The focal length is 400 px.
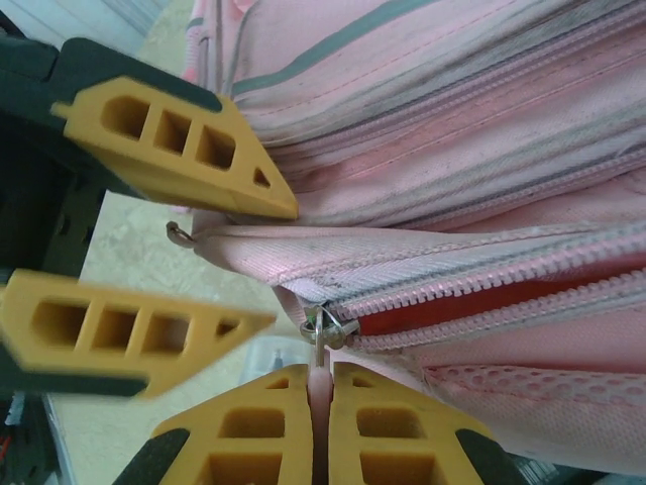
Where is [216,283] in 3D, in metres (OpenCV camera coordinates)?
(-0.079, 0.033, 0.303)

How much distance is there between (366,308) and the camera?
0.295 ft

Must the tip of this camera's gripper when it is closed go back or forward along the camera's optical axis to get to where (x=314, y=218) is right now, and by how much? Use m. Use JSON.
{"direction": "forward", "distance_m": 0.027}

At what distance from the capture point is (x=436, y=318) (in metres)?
0.098

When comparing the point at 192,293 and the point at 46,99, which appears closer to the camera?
the point at 46,99

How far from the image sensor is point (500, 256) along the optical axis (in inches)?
3.12

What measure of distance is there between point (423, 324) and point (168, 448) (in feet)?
0.208

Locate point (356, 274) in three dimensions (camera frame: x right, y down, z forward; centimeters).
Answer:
(0.8, 0.8, 8.8)

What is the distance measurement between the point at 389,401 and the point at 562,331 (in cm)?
5.9

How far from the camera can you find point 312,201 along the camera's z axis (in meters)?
0.126

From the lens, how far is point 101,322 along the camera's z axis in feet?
0.302

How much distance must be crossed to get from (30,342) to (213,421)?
5.1 cm

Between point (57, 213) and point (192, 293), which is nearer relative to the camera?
point (57, 213)

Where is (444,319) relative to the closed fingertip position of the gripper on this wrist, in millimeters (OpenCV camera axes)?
(30, -14, 3)

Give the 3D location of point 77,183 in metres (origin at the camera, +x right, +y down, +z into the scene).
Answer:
(-0.083, -0.019, 0.134)

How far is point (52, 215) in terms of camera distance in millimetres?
127

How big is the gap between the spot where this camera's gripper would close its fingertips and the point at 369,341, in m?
0.016

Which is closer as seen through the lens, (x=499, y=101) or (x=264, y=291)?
(x=499, y=101)

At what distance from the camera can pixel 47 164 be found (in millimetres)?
119

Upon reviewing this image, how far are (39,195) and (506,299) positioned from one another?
134mm

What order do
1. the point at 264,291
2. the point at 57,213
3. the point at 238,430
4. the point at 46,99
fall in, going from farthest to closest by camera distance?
the point at 264,291 → the point at 57,213 → the point at 46,99 → the point at 238,430

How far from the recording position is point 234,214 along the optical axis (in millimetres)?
129

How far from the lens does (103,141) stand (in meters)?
0.097

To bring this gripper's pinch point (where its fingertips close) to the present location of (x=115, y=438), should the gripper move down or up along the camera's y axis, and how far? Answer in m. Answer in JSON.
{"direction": "down", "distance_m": 0.121}

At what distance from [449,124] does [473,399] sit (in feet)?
0.260

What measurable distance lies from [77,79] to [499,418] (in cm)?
14.2

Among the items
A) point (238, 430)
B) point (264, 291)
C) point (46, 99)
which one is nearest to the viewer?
point (238, 430)
